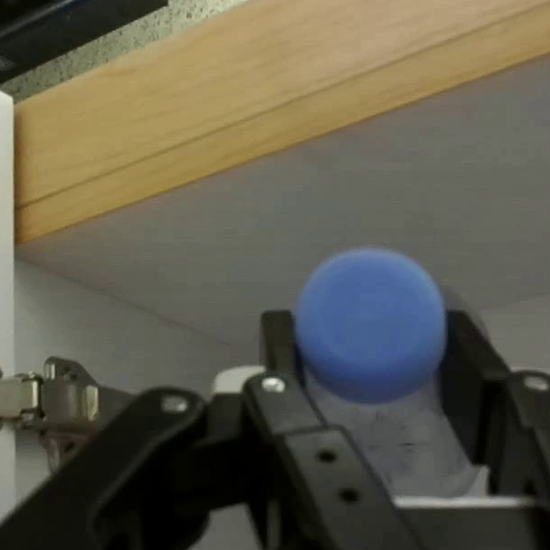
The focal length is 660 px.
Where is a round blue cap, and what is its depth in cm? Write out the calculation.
Location: (372, 309)
Edge pixels: (370, 249), (370, 402)
Apparent size = 402 - 249 = 153 px
Physical size ≈ 3.8 cm
Distance from the camera = focal length · physical size / apparent size = 660 · 3.8 / 153 = 16.4 cm
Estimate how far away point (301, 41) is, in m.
0.234
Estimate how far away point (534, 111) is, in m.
0.224
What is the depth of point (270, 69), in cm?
23.7
